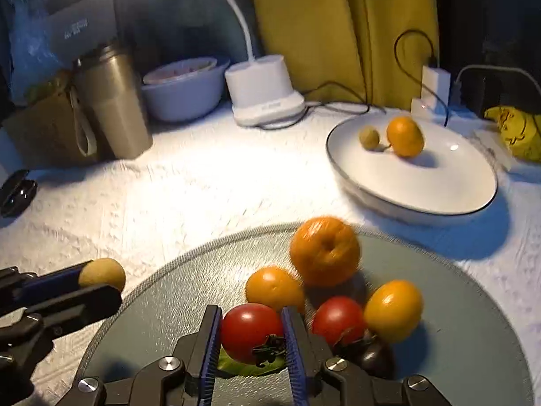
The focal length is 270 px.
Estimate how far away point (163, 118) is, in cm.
38.1
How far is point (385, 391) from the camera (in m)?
0.064
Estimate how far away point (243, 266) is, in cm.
19.7
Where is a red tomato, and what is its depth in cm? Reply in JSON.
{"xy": [250, 331], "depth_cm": 10.3}
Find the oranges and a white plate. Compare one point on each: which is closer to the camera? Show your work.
Oranges: pixel (323, 250), depth ≈ 15.1 cm
White plate: pixel (432, 198), depth ≈ 20.4 cm
Compare the depths: 15.1 < 20.4
Answer: oranges
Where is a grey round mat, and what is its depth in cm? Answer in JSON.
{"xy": [453, 349], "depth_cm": 12.3}
